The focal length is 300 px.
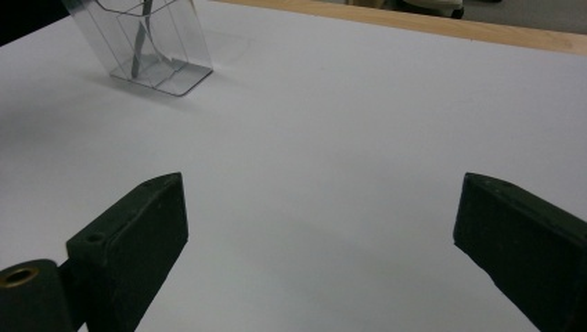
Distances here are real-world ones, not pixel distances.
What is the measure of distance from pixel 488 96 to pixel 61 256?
372mm

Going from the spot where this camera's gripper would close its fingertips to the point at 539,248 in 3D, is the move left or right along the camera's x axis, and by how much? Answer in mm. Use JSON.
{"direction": "right", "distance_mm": 47}

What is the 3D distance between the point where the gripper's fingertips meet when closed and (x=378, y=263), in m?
0.10

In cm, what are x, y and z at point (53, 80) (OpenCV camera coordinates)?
(-29.5, -10.6, 36.8)

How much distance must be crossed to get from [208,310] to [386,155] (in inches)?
6.66

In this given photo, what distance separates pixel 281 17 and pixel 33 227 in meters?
0.38

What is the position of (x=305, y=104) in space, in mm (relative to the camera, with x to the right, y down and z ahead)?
(13, -61, 292)

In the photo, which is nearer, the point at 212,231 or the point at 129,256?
the point at 129,256

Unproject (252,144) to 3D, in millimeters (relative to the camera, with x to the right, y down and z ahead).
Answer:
(-34, -19, 262)

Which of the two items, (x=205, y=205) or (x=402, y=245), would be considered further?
(x=205, y=205)

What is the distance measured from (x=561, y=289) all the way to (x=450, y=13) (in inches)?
75.69

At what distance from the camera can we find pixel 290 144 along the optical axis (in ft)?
0.85

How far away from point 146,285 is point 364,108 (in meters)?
0.25

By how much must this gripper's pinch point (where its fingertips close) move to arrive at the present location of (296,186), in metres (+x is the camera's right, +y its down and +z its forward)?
(-0.005, 0.006, 0.116)

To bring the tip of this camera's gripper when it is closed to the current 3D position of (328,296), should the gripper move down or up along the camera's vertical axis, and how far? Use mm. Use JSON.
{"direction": "down", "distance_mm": 67}

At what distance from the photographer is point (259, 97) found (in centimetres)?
30.7

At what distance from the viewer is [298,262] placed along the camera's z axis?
18.9 centimetres

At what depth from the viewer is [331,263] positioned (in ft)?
0.61

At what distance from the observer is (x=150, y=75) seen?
0.32 meters

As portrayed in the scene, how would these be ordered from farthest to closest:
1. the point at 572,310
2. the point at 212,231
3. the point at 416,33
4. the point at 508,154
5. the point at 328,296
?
1. the point at 416,33
2. the point at 508,154
3. the point at 212,231
4. the point at 328,296
5. the point at 572,310

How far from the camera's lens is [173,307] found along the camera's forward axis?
0.580 ft

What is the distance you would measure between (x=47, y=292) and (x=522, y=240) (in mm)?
99

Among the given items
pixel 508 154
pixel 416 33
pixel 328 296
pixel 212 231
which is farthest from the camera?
pixel 416 33

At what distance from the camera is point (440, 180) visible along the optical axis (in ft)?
0.72

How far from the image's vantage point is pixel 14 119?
0.32 metres

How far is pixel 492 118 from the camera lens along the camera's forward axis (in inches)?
10.18

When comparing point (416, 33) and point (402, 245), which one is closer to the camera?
point (402, 245)
